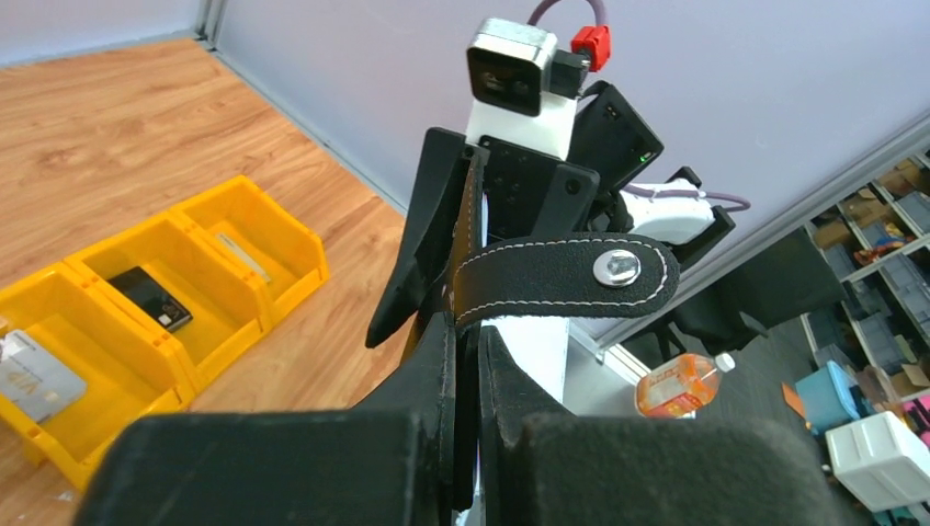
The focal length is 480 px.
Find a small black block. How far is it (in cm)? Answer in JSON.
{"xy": [154, 298], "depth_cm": 53.7}
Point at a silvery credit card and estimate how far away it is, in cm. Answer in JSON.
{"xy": [38, 373], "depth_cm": 44.1}
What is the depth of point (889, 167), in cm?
68.0
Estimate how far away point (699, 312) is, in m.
2.374
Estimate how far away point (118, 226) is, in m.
0.587
